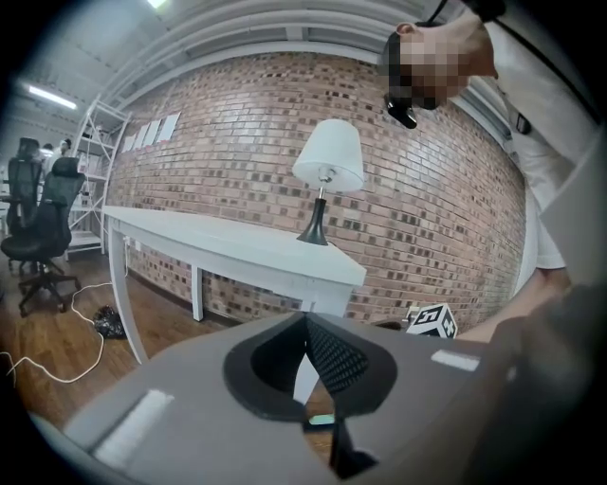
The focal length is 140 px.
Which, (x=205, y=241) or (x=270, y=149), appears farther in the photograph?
(x=270, y=149)

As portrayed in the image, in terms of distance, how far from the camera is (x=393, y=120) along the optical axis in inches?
27.68

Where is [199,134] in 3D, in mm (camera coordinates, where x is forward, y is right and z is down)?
(768, -766, -794)

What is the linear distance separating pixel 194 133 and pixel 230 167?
514 millimetres

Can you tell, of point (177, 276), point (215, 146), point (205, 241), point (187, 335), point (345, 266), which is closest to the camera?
point (345, 266)

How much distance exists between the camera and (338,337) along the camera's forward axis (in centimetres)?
6.3

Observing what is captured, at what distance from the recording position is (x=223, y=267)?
0.737 ft

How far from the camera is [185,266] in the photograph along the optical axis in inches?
33.68

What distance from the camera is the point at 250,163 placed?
0.776m

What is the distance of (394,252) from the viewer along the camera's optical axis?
2.573 ft

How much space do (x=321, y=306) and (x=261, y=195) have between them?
0.741 m

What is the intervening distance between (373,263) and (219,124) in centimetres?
140.2

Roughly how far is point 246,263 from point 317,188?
0.673 metres

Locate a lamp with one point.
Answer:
[327,165]

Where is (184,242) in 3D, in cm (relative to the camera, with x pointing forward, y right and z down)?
(22.1, -22.1, 0.2)

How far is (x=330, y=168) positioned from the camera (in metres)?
0.366

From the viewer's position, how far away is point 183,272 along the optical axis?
0.861 metres

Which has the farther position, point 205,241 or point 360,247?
point 360,247
